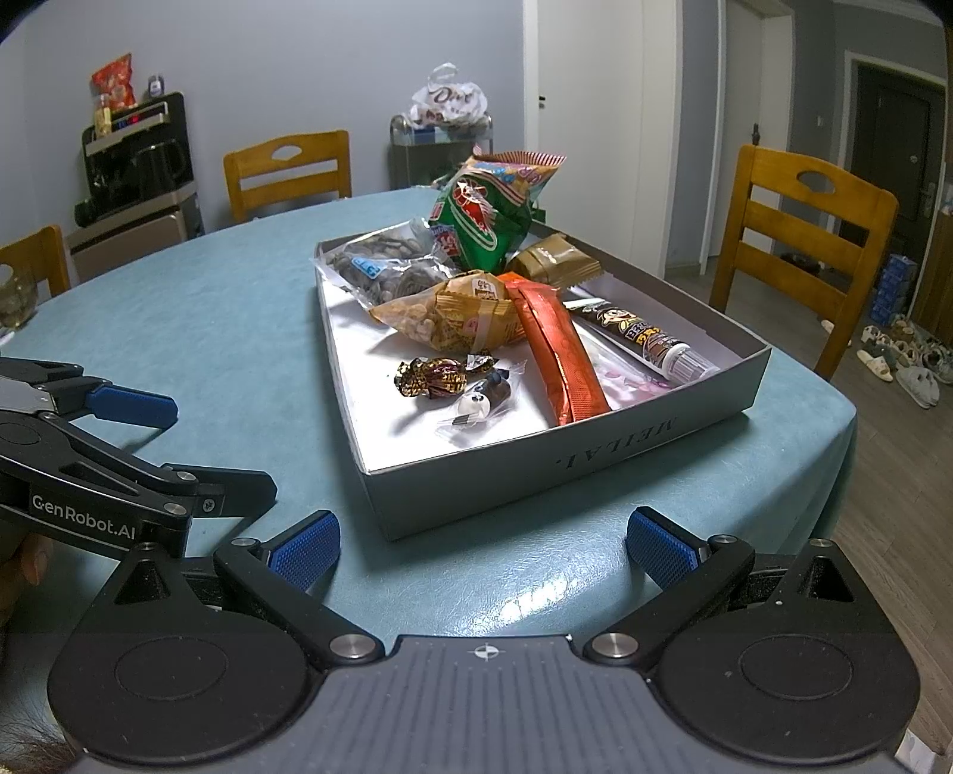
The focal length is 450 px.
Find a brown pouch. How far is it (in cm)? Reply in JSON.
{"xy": [554, 262], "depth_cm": 29.2}
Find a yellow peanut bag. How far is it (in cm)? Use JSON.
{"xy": [453, 316], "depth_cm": 22.6}
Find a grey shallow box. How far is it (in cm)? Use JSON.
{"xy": [536, 477], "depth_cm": 16.3}
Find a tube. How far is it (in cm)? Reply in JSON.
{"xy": [650, 346], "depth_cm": 22.3}
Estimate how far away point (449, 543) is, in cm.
15.6
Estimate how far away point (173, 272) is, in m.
0.470
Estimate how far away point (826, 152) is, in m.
2.297
